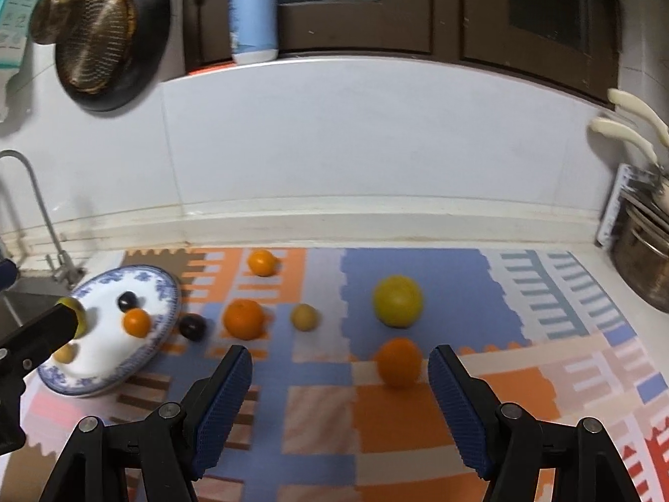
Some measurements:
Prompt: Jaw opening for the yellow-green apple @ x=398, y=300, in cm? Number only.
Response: 4.8

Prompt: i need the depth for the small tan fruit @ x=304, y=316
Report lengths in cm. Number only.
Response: 28.3

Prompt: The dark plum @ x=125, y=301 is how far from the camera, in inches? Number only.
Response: 11.4

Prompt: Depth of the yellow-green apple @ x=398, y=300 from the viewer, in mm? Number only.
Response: 271

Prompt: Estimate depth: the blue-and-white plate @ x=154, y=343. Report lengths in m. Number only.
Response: 0.254

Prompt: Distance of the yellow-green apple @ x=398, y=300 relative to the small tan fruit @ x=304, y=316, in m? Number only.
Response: 0.088

